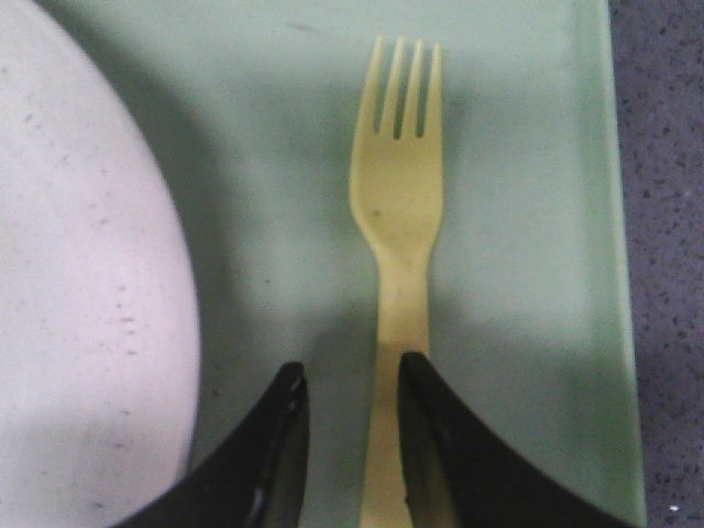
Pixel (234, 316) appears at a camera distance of 0.137 m.
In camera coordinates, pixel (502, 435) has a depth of 0.143 m.
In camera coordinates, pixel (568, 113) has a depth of 0.155 m.
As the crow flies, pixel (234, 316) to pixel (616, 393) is 0.101 m.
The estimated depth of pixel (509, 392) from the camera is 0.145 m.
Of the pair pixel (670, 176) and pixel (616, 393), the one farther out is pixel (670, 176).
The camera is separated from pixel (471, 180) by 0.150 m.
